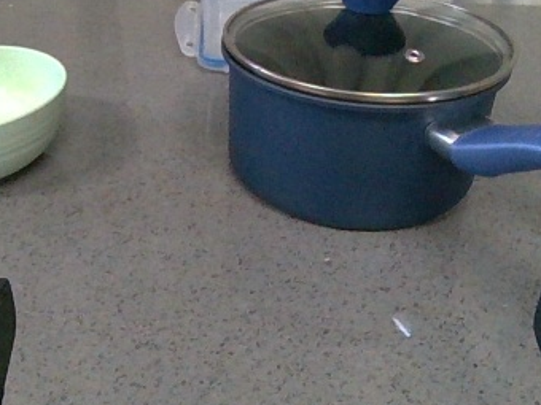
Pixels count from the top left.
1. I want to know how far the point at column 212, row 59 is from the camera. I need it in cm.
about 54.6 cm
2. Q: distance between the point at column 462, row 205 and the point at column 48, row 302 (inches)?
about 9.7 in
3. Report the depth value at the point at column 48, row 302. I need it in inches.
about 12.2 in
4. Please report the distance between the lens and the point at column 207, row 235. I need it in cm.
about 36.1 cm
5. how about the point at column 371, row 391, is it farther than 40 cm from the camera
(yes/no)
no
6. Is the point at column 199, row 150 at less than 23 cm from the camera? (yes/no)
no
